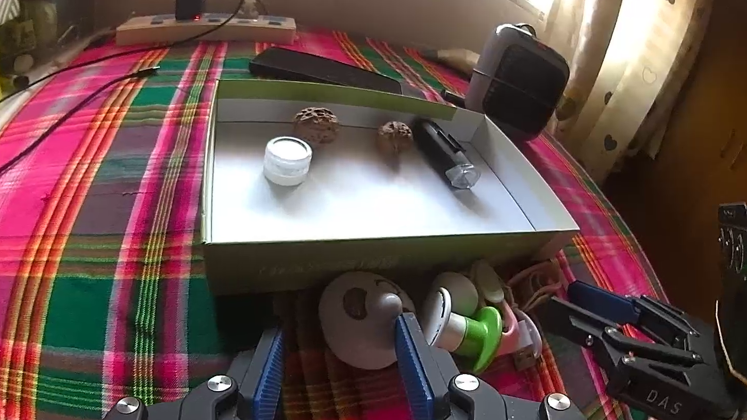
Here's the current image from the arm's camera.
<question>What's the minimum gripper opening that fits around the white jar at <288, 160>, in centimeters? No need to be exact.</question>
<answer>My estimate is 3 centimeters.</answer>
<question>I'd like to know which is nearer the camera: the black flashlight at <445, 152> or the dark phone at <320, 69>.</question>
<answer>The black flashlight is closer.</answer>
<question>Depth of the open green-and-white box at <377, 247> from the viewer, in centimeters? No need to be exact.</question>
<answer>13 centimeters from the camera.</answer>
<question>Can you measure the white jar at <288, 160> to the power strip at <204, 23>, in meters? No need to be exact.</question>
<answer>That's roughly 0.31 meters.</answer>
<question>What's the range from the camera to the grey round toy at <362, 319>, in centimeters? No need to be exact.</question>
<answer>It's 12 centimeters away.</answer>
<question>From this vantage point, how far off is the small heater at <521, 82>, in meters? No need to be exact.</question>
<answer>0.29 meters, roughly.</answer>
